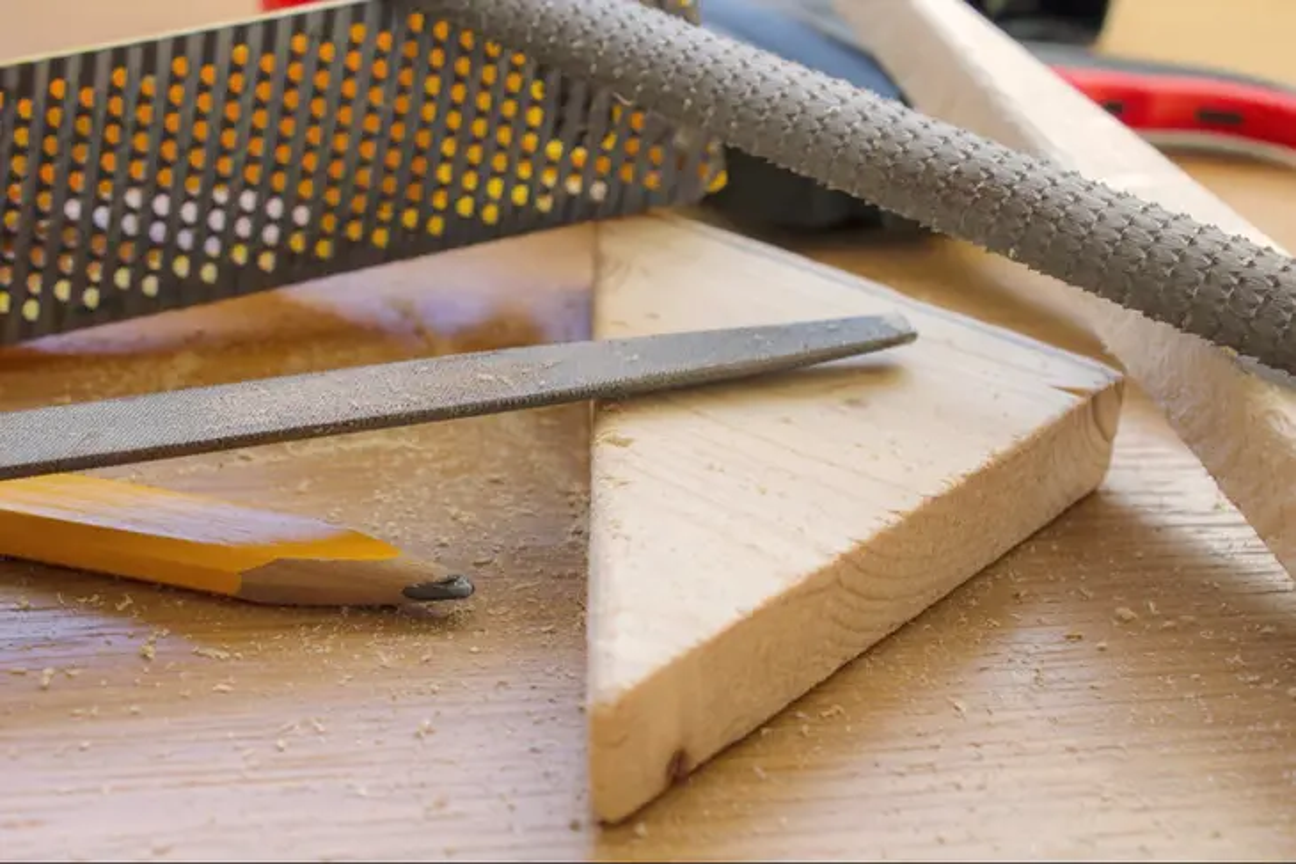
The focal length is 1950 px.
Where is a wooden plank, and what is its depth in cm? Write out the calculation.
Pixel: (796, 494)
Edges: (588, 685), (993, 329)
Size in pixels = √((993 - 588)² + (685 - 329)²) = 539 px
Physical size ≈ 7.8 cm
Depth = focal length · physical size / size in pixels = 1950 · 7.8 / 539 = 28.2 cm
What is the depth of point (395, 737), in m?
0.26
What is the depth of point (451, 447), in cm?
32.1
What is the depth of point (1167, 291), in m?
0.29
